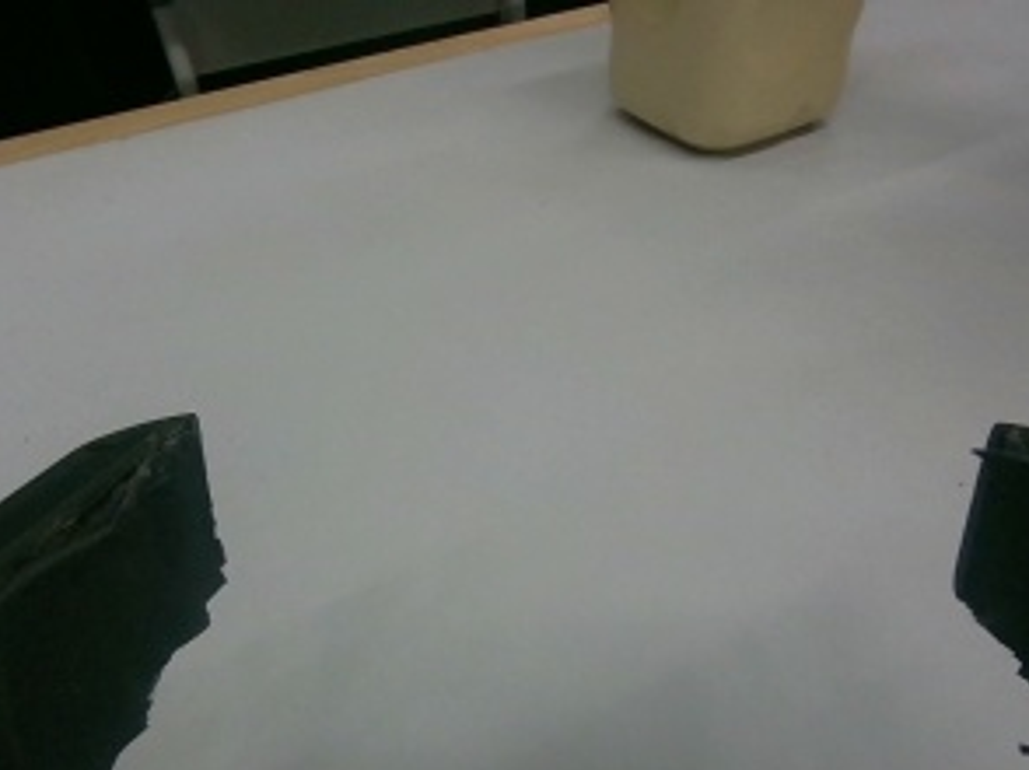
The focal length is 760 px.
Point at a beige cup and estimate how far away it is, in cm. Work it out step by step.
Position in the image: (729, 64)
Opposite edges: (610, 75), (845, 75)
Apparent size = 845 − 610 = 235 px
Actual size ≈ 9.7 cm
Depth = focal length × actual size / apparent size = 760 × 9.7 / 235 = 31.4 cm
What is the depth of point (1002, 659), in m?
0.149
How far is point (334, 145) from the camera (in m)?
0.344
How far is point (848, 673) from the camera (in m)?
0.149
